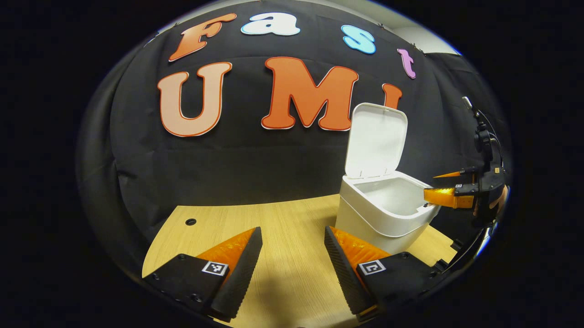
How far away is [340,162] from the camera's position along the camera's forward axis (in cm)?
61.3

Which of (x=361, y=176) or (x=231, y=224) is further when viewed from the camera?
(x=231, y=224)

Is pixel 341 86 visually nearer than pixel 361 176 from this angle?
No

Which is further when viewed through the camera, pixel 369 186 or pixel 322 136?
pixel 322 136

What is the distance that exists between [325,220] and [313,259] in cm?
21.4

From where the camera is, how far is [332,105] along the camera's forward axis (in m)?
0.481

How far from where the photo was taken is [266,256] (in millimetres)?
397

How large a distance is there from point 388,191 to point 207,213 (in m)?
0.713

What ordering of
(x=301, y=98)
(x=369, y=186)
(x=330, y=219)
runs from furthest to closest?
(x=330, y=219)
(x=301, y=98)
(x=369, y=186)

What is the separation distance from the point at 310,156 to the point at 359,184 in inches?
10.92

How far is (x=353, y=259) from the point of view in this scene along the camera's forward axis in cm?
7.9

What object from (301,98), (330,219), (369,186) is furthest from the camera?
(330,219)

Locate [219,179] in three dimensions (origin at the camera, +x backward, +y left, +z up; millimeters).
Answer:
(-523, 283, -52)

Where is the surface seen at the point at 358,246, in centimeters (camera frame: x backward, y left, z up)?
(-9.7, -5.7, -7.5)

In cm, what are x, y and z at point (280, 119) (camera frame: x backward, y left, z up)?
(-46.7, 3.7, 18.6)

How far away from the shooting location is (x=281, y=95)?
43.0 cm

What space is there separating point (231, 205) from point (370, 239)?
573 millimetres

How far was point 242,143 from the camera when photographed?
0.478 m

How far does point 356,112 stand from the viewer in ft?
0.901

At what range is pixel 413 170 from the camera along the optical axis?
0.659m

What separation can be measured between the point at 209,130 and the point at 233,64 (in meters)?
0.276

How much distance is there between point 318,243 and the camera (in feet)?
1.505

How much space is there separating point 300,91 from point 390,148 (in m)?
0.353
